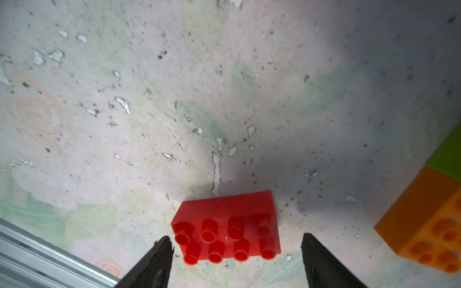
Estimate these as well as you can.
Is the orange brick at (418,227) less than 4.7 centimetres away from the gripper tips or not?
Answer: Nope
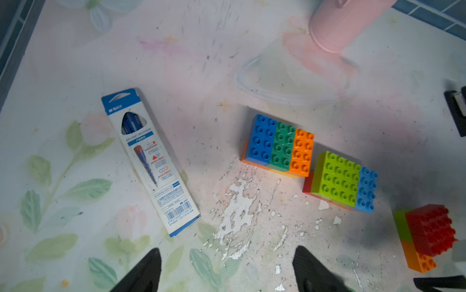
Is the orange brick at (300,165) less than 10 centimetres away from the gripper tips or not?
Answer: Nope
